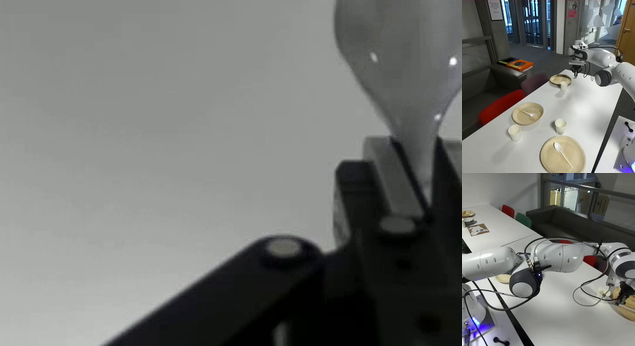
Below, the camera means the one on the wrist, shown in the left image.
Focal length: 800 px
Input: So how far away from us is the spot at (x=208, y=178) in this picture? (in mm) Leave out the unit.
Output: 325
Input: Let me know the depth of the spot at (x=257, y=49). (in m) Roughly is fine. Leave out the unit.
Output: 0.30
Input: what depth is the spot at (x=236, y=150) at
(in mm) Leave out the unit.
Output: 320
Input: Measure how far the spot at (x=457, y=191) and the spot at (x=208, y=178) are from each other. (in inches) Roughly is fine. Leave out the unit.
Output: 7
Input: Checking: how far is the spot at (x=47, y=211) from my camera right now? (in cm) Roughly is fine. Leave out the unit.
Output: 34
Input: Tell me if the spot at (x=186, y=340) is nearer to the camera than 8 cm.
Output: No.
